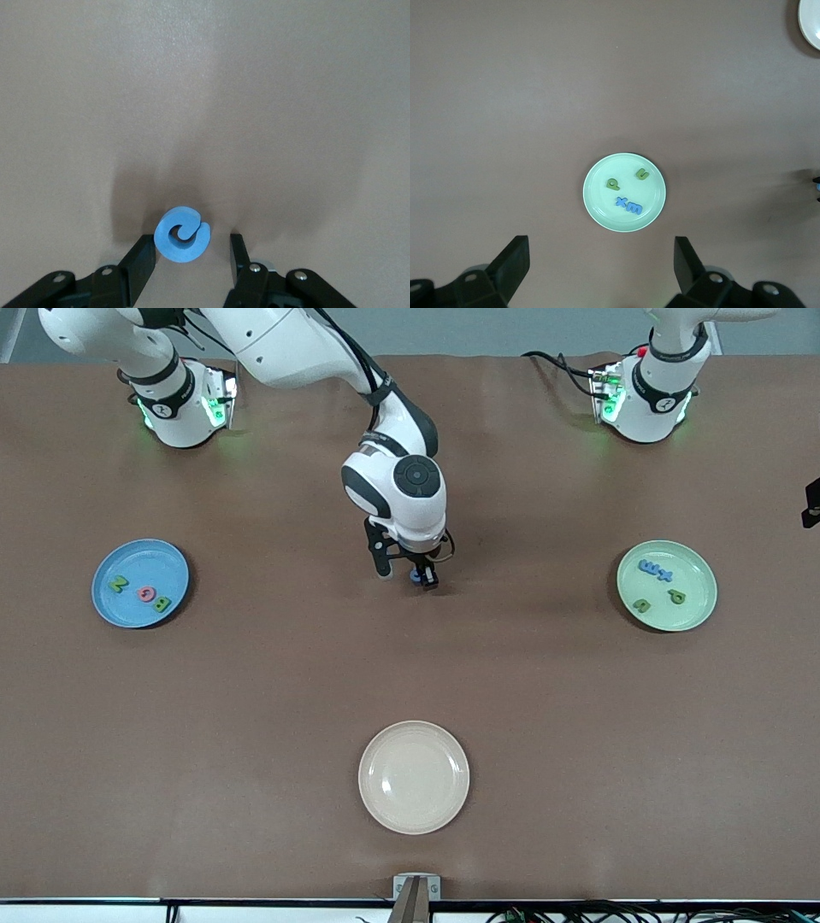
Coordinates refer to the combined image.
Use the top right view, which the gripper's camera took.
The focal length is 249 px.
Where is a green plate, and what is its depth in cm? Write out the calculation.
Location: (602, 208)
Edge pixels: (583, 192), (665, 192)
Span in the image = 665 − 583 = 82 px
True span ≈ 20.0 cm
Distance = focal length × true span ÷ span in the image = 249 × 20.0 ÷ 82 = 60.7 cm
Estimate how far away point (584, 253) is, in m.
0.66
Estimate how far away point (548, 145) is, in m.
0.61
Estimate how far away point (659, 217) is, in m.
0.64
